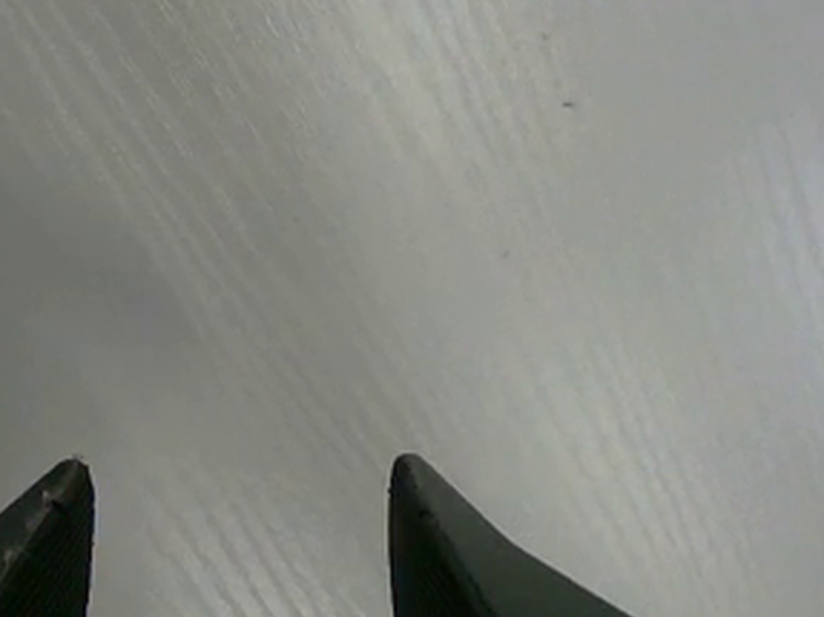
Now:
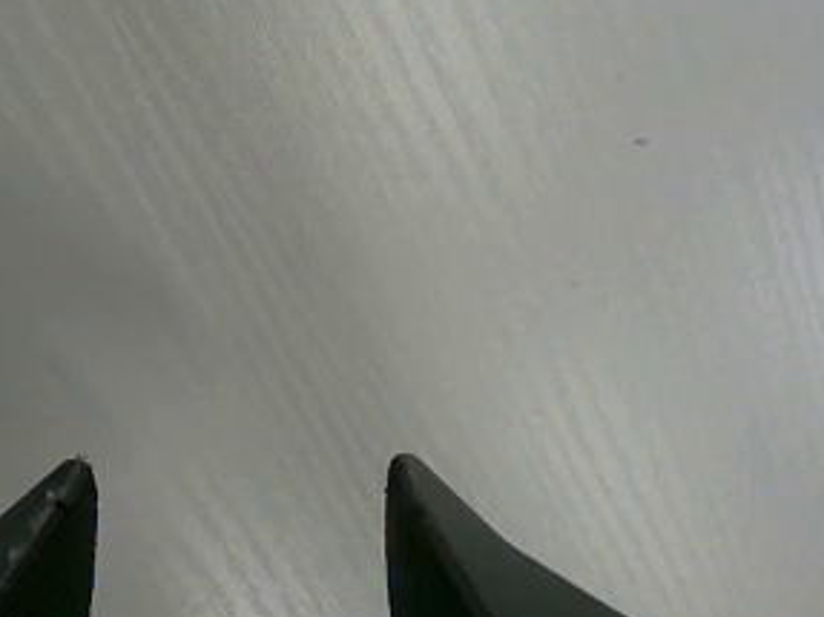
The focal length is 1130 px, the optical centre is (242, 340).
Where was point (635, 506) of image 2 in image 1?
[639, 495]
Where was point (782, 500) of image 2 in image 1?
[788, 487]
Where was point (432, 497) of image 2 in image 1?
on the gripper
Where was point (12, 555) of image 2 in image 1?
on the gripper
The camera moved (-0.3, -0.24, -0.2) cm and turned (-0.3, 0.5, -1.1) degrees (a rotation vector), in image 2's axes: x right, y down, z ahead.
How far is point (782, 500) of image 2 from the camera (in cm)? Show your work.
In image 1: (788, 487)
Lens distortion: small
Corrected for the turn = (788, 487) rotated by (0.3, -0.5, 1.1) degrees = (773, 491)
Disparity in x = 773 − 782 = -9 px, too small to triangulate
Depth ≈ 24.2 cm
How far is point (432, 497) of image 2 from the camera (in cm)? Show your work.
In image 1: it moves with the camera, so can't triangulate
Depth ≈ 13.0 cm
